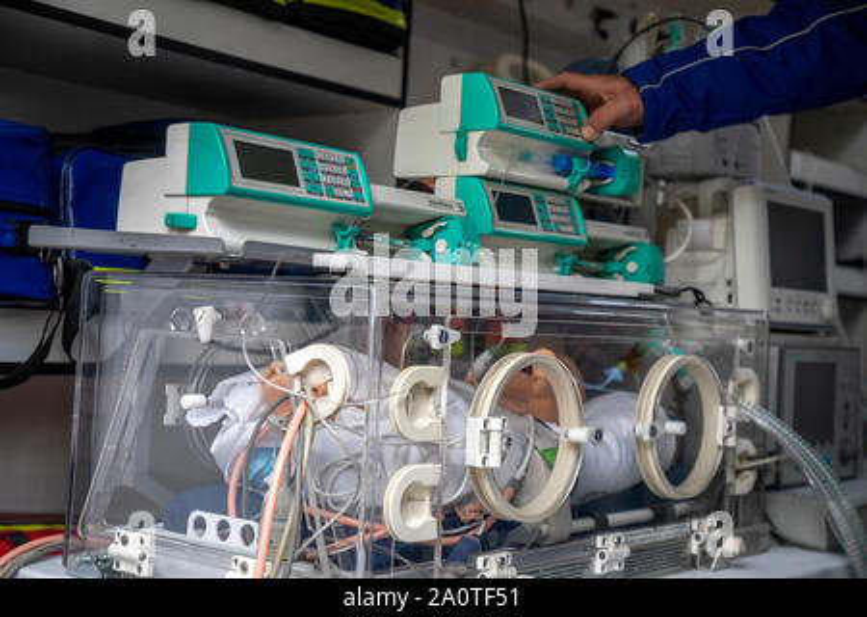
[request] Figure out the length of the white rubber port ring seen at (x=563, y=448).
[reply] ~0.18 m
